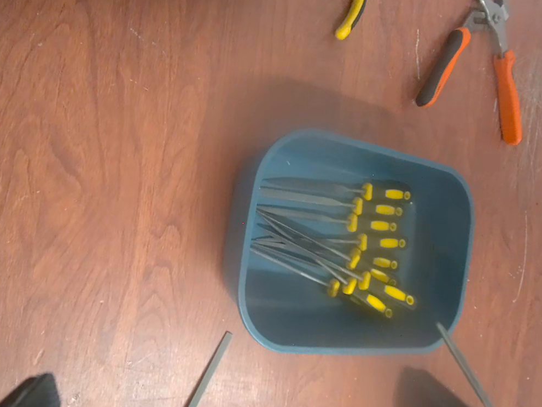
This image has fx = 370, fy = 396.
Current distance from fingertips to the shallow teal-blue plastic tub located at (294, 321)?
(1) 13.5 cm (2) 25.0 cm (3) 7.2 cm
2
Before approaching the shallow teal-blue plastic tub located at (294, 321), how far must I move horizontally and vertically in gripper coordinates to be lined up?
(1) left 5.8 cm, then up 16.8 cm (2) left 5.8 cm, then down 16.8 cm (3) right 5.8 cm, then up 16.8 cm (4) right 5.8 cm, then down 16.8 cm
4
